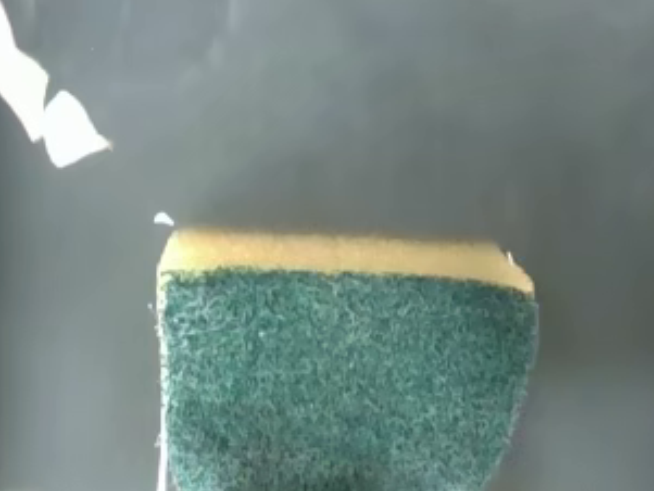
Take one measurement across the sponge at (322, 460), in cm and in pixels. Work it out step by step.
True size: about 4.8 cm
Edges: (172, 460), (496, 460)
Apparent size = 496 - 172 = 324 px
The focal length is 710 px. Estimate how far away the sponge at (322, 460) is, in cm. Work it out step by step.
Distance from the camera = focal length * true size / apparent size = 710 * 4.8 / 324 = 10.5 cm
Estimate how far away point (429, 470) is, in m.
0.104
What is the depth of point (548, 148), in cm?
12.1
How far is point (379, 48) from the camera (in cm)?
11.6
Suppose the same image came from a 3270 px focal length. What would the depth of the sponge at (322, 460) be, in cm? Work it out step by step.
Distance from the camera = focal length * true size / apparent size = 3270 * 4.8 / 324 = 48.4 cm
